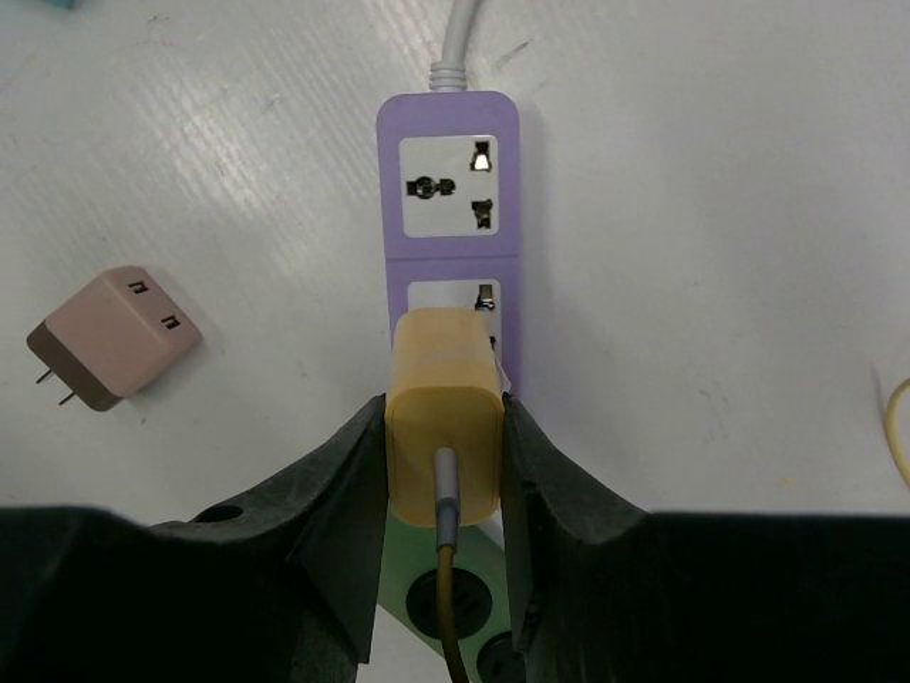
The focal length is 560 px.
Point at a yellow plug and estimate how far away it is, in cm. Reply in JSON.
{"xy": [444, 401], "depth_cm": 12.4}
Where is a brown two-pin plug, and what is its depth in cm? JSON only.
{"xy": [121, 330], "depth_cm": 20.8}
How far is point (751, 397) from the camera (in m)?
0.244
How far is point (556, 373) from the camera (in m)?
0.240
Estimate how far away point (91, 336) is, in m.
0.208
